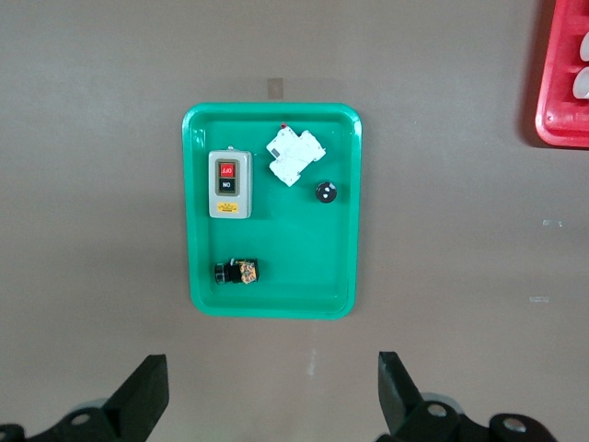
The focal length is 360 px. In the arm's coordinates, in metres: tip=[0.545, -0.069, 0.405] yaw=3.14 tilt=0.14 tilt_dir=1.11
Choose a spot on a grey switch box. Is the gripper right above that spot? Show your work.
Grey switch box: pixel (230, 183)
Spot straight below the gripper: (306, 208)
Gap right in the picture ≈ -0.106 m
Gap up in the picture ≈ 0.047 m
Picture right, in the arm's axes = (cos(yaw), sin(yaw)) = (cos(3.14), sin(3.14)) = (-1.000, 0.002)
Picture up, in the arm's axes = (-sin(yaw), cos(yaw)) = (-0.002, -1.000)
Move = gap right × picture right + gap up × picture up = -0.106 × (-1.000, 0.002) + 0.047 × (-0.002, -1.000) = (0.106, -0.047) m
Target = tip + move = (0.545, -0.069) + (0.106, -0.047) = (0.651, -0.116) m
Length of the move = √(0.106² + (-0.047)²) = 0.116 m
Lined up (within 0.02 m)? 0.116 ≥ 0.02, so no
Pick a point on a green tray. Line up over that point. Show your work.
Green tray: pixel (276, 304)
Spot straight below the gripper: (306, 208)
Gap right in the picture ≈ -0.051 m
Gap up in the picture ≈ -0.155 m
Picture right, in the arm's axes = (cos(yaw), sin(yaw)) = (cos(3.14), sin(3.14)) = (-1.000, 0.002)
Picture up, in the arm's axes = (-sin(yaw), cos(yaw)) = (-0.002, -1.000)
Move = gap right × picture right + gap up × picture up = -0.051 × (-1.000, 0.002) + (-0.155) × (-0.002, -1.000) = (0.051, 0.155) m
Target = tip + move = (0.545, -0.069) + (0.051, 0.155) = (0.596, 0.086) m
Length of the move = √(0.051² + 0.155²) = 0.163 m
Already lined up (within 0.02 m)? 0.163 ≥ 0.02, so no
